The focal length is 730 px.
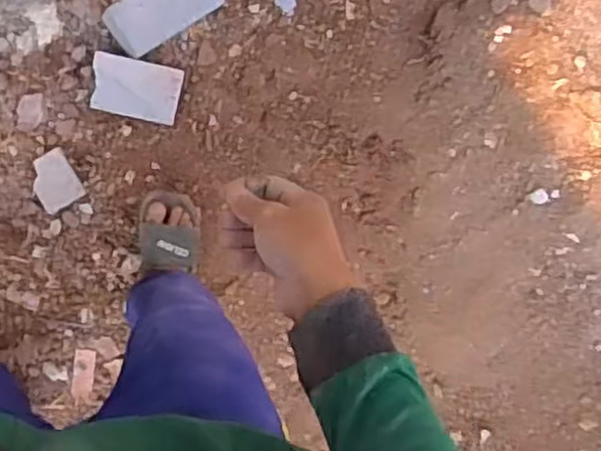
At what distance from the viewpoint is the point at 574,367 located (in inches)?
53.86

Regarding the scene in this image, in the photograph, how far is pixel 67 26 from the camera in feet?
4.21

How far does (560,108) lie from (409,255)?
1.166 ft

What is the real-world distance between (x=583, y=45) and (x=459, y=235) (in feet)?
1.25

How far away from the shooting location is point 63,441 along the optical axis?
0.48 meters

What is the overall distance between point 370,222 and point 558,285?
33.6 centimetres

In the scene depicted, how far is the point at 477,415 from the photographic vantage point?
4.580 ft

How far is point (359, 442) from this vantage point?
0.47m

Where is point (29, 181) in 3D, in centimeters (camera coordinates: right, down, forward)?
(-50.5, -8.3, 130.5)

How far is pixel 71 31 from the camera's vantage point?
1286mm

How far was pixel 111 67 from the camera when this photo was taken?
1273mm

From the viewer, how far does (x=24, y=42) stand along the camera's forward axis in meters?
1.28

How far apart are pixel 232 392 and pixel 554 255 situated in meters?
0.82

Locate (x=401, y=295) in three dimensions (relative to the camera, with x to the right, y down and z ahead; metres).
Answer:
(0.175, 0.120, 1.352)

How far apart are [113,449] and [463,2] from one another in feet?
3.51

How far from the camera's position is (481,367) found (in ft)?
4.50

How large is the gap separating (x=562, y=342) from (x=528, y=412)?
0.472ft

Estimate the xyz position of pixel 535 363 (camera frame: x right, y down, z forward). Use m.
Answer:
(0.408, 0.237, 1.372)
